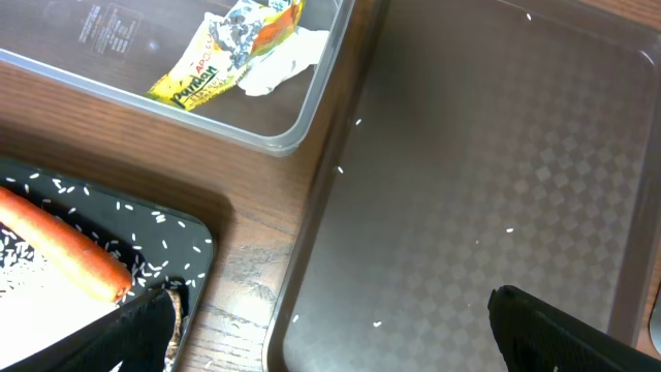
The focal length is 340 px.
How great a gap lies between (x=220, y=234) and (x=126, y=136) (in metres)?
0.116

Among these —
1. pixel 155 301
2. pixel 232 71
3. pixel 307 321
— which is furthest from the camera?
pixel 307 321

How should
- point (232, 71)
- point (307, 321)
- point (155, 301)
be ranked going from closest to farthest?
1. point (155, 301)
2. point (232, 71)
3. point (307, 321)

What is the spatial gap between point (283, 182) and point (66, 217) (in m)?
0.177

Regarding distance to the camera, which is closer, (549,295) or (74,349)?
(74,349)

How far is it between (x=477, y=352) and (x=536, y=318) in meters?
0.248

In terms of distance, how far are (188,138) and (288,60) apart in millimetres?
108

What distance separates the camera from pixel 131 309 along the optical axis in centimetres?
7.7

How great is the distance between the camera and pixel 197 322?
275mm

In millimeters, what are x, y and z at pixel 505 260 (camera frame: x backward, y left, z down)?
(-291, -151, 65)

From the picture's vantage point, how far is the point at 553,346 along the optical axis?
71mm

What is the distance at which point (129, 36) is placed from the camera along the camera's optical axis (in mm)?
290

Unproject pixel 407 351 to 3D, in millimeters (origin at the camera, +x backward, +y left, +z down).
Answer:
(-280, -62, 139)

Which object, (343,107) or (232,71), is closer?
(232,71)

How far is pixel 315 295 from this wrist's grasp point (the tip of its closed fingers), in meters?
0.194

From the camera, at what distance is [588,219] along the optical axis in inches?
11.77

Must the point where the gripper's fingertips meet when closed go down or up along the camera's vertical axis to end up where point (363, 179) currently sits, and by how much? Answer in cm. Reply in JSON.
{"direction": "up", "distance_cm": 4.0}

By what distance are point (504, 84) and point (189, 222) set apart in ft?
0.993

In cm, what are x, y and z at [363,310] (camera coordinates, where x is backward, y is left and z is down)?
(-28.1, -2.5, 10.4)

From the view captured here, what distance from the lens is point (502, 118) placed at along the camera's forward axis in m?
0.303

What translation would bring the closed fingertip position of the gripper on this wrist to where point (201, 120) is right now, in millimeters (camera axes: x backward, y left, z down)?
(-98, 75, -72)

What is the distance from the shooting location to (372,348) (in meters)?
0.279

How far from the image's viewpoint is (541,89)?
1.009 ft

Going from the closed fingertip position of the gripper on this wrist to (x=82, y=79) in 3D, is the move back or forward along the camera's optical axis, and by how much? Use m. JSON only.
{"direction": "forward", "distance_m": 0.095}

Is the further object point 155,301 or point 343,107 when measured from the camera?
point 343,107

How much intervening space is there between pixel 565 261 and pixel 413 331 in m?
0.149

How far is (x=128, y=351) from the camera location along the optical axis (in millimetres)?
76
